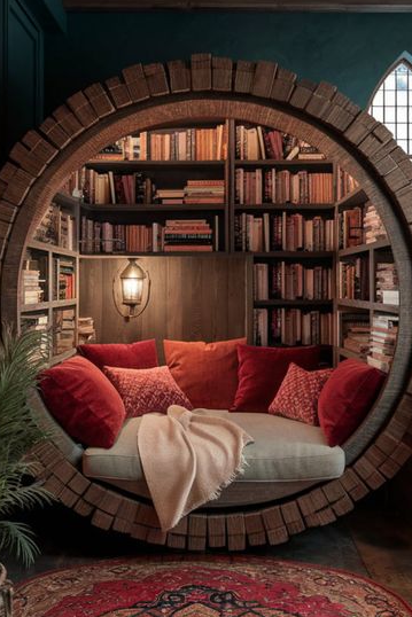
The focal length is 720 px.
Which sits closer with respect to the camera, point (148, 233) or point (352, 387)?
point (352, 387)

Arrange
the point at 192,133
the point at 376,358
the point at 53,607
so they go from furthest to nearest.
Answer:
the point at 192,133
the point at 376,358
the point at 53,607

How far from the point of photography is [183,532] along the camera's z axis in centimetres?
337

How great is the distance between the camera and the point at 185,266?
5.19 meters

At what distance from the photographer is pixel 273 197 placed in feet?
16.5

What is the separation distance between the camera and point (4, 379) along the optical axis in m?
2.52

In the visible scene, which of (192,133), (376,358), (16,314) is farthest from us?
(192,133)

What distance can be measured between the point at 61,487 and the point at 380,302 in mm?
2051

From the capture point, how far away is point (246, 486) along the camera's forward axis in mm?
3425

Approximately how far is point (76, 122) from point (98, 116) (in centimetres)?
11

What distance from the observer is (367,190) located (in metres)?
3.50

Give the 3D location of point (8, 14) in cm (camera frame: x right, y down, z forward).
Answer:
(-110, -164, 396)

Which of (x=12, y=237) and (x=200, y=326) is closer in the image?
(x=12, y=237)

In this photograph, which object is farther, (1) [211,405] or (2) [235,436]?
(1) [211,405]

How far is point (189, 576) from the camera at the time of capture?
3.18 metres

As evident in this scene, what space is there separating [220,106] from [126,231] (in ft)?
5.67

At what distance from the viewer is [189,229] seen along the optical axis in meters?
5.00

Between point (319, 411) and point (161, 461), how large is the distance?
3.02 feet

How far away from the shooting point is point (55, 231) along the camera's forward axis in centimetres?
441

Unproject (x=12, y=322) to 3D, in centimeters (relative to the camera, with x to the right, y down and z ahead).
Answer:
(-91, 7, 338)

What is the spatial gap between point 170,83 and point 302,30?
1608 mm

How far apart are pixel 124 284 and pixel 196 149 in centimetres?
108

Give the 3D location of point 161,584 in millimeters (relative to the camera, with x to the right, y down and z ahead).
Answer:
(-192, 1182, 3097)
